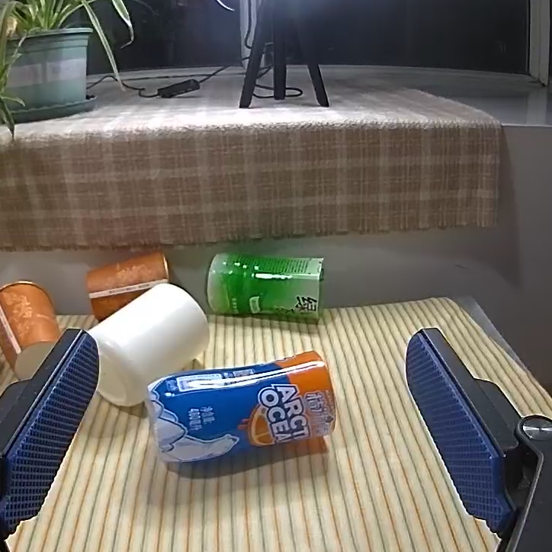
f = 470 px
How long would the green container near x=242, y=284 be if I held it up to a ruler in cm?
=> 11.0cm
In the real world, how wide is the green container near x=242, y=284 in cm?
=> 5.6cm
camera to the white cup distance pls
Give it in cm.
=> 34.0cm
